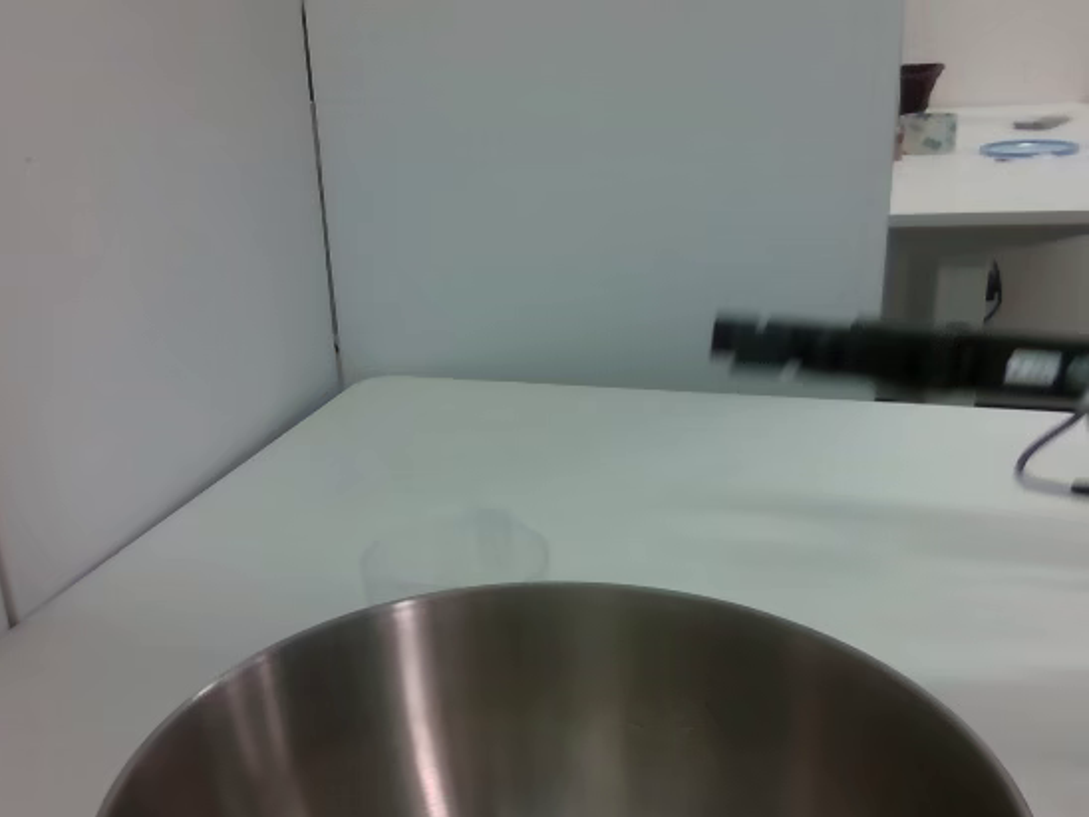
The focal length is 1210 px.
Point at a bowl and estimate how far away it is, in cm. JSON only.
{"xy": [698, 750], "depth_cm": 38.2}
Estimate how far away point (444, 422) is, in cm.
83.1
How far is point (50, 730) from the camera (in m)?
0.504
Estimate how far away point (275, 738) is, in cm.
36.5
